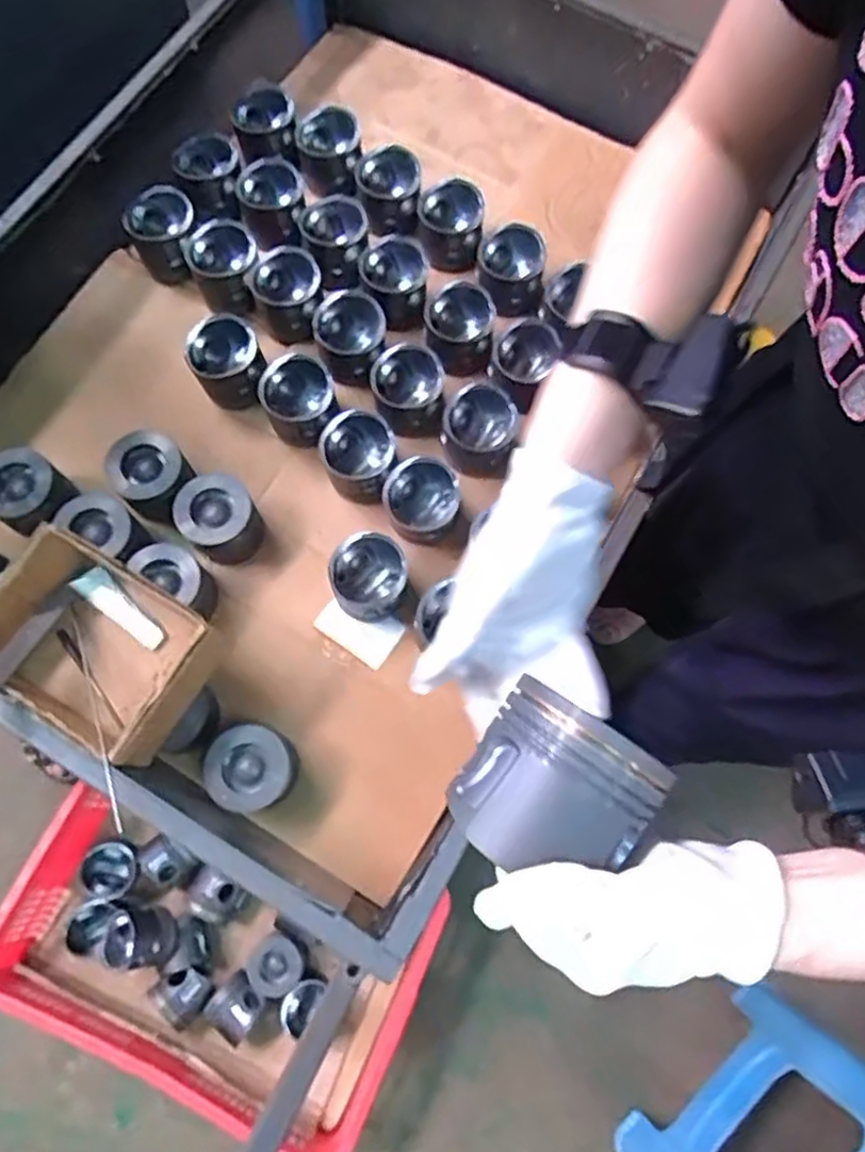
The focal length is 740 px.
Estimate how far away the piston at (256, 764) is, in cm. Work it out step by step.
Opposite edges: (201, 769), (298, 769)
Physical size ≈ 10.2 cm
Size in the image = 298 - 201 = 97 px
Distance from the camera = focal length * physical size / size in the image = 740 * 10.2 / 97 = 77.8 cm
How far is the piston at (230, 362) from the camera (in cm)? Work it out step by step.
Opposite edges: (225, 314), (225, 409)
Physical size ≈ 11.7 cm
Size in the image = 409 - 314 = 95 px
Distance from the camera = focal length * physical size / size in the image = 740 * 11.7 / 95 = 91.1 cm
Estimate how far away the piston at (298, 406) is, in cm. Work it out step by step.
Opposite edges: (298, 352), (298, 448)
Physical size ≈ 11.4 cm
Size in the image = 448 - 352 = 96 px
Distance from the camera = focal length * physical size / size in the image = 740 * 11.4 / 96 = 87.9 cm
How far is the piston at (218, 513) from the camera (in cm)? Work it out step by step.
Opposite edges: (172, 519), (263, 519)
Physical size ≈ 10.3 cm
Size in the image = 263 - 172 = 91 px
Distance from the camera = focal length * physical size / size in the image = 740 * 10.3 / 91 = 83.8 cm
